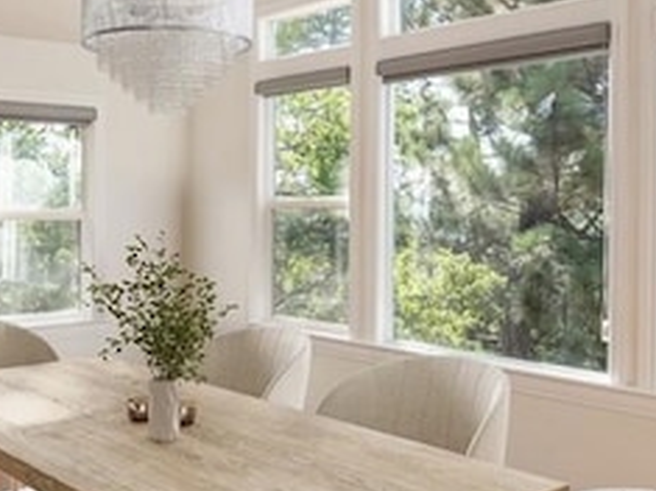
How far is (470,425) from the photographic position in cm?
272

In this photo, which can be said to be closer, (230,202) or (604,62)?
(604,62)

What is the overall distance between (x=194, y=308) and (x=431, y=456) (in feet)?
2.29

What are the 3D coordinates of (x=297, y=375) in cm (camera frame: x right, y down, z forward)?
(-13, 49, 336)

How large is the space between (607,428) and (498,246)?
0.87 m

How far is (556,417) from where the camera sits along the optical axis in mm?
3842

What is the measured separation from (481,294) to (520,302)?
0.63ft

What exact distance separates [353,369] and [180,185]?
5.55ft

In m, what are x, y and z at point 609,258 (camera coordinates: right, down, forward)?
(1.06, 0.04, 3.74)

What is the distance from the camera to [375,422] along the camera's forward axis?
2.86m

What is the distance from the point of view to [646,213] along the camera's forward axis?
3.58 m

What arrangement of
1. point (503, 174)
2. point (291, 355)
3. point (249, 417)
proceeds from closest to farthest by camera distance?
point (249, 417), point (291, 355), point (503, 174)

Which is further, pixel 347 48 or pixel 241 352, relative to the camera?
pixel 347 48

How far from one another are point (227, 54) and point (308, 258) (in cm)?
240

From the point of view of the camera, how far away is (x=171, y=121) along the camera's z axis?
533cm

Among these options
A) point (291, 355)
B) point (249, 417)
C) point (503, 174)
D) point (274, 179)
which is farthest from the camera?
point (274, 179)

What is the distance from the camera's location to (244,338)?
136 inches

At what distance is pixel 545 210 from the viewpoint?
13.0ft

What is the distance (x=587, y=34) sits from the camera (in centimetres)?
369

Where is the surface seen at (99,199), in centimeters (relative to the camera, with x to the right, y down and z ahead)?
(-134, -27, 494)

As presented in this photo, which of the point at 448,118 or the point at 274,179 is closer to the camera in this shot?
the point at 448,118

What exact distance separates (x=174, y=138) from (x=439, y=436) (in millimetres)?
3133

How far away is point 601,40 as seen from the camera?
3657 mm
